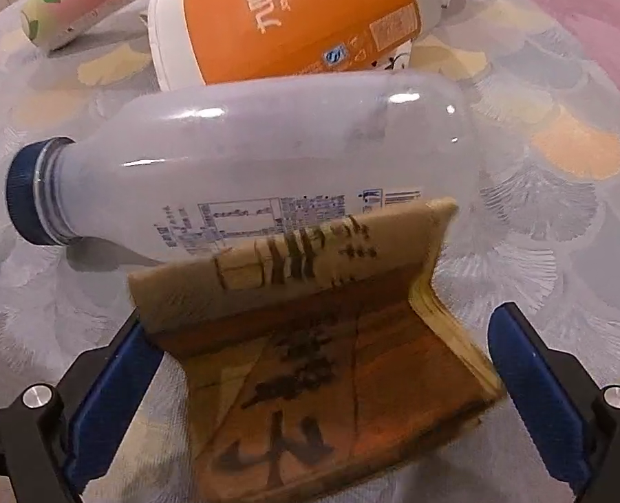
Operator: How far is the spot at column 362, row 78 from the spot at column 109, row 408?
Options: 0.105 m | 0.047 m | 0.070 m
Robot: 0.105 m
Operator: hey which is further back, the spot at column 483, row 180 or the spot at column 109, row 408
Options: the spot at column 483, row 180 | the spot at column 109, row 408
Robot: the spot at column 483, row 180
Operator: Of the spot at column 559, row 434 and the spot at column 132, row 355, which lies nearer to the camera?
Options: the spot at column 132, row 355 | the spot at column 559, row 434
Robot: the spot at column 559, row 434
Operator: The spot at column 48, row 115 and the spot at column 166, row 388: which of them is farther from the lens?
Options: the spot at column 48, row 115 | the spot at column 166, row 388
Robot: the spot at column 48, row 115
